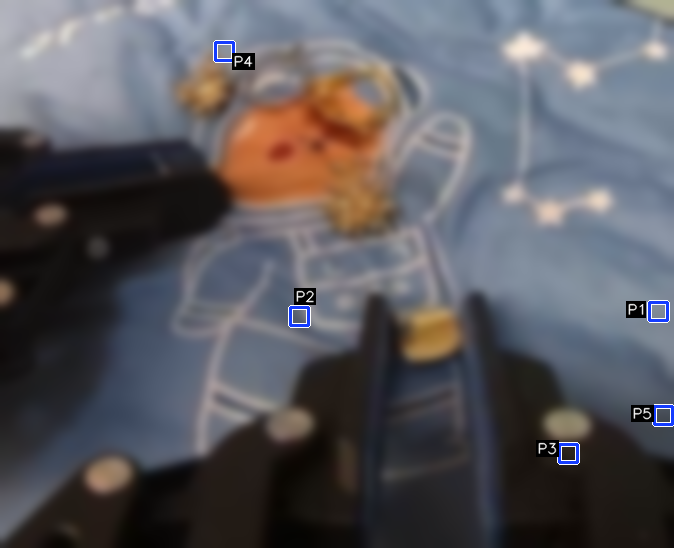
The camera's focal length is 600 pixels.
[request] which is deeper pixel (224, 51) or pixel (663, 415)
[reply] Pixel (224, 51), by depth.
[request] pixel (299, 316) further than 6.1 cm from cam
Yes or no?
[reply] yes
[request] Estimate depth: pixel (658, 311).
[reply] Maybe 11.4 cm.
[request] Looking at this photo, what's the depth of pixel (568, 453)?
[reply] 7.5 cm, roughly.
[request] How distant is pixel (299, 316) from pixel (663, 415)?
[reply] About 8.0 cm.
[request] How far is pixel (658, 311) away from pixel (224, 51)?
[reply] Roughly 14.8 cm.
